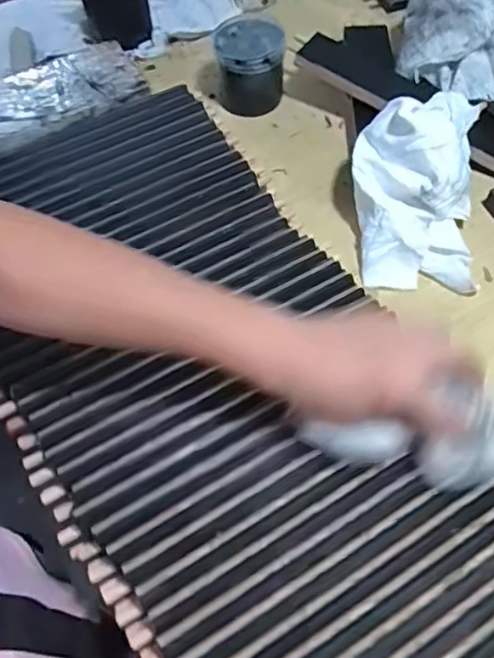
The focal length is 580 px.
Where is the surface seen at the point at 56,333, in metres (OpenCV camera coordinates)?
(-0.120, 0.002, 0.367)

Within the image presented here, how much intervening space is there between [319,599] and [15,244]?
0.291 metres

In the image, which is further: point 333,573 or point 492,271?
point 492,271

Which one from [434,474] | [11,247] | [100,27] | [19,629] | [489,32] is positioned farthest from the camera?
[100,27]

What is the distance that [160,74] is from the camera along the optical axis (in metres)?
0.725

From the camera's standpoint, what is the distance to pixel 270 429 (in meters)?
0.435

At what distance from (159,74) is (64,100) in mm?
184

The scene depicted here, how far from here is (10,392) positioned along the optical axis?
0.464m

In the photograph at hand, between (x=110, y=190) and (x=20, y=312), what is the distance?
23.8 cm

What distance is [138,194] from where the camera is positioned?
54.9 cm

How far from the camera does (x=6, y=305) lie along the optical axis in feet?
1.143

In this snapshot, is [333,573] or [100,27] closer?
[333,573]

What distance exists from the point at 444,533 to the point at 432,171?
319 millimetres

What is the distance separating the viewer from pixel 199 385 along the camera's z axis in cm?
45.0

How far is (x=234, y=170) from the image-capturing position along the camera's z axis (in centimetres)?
56.4

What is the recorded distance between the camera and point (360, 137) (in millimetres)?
567

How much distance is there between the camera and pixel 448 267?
55.4cm

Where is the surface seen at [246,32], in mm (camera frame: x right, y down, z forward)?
(-1, -334, 632)

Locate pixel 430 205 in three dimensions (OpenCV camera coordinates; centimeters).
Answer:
(17.8, -12.0, 55.2)

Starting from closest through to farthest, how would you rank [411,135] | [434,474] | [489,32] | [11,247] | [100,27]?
1. [11,247]
2. [434,474]
3. [411,135]
4. [489,32]
5. [100,27]

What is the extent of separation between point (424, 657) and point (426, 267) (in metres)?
0.330

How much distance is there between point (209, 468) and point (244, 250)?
199 millimetres
